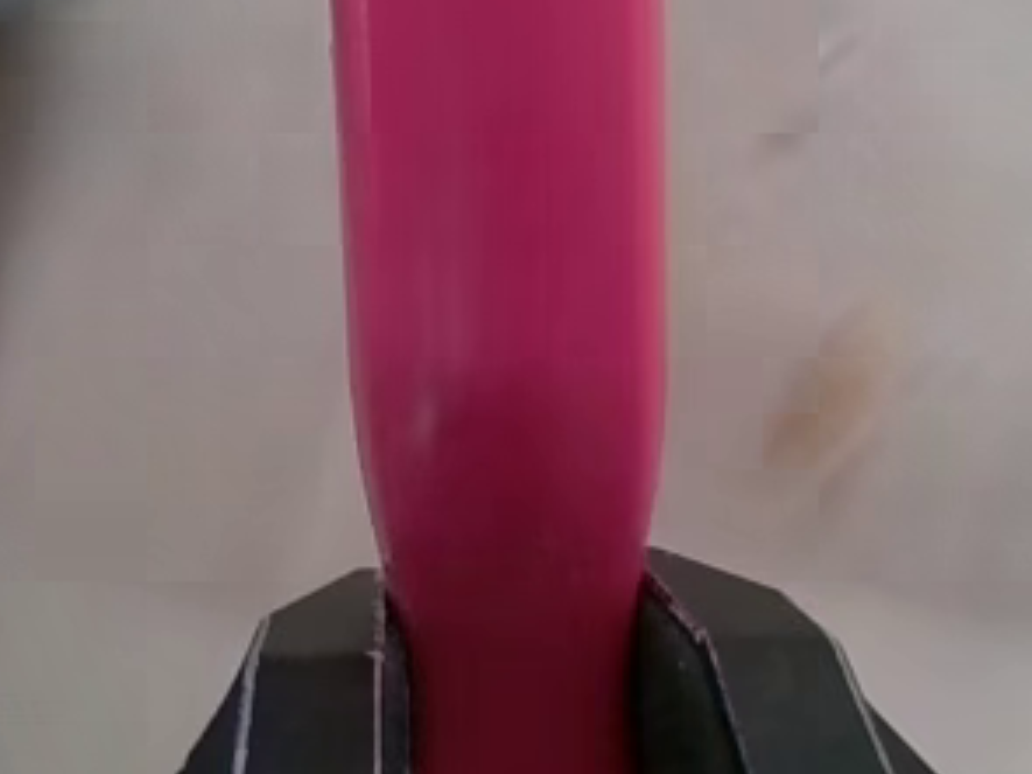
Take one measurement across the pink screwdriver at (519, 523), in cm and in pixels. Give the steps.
Real size ≈ 1.7 cm
Opposite edges: (376, 526), (649, 521)
Apparent size = √((649 - 376)² + (526 - 521)²) = 273 px
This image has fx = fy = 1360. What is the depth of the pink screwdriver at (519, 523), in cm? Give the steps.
Distance = focal length · real size / apparent size = 1360 · 1.7 / 273 = 8.5 cm
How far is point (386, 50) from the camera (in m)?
0.081
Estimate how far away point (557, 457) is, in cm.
8.3
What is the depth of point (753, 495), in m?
0.114
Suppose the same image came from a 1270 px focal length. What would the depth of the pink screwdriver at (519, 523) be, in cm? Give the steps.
Distance = focal length · real size / apparent size = 1270 · 1.7 / 273 = 7.9 cm
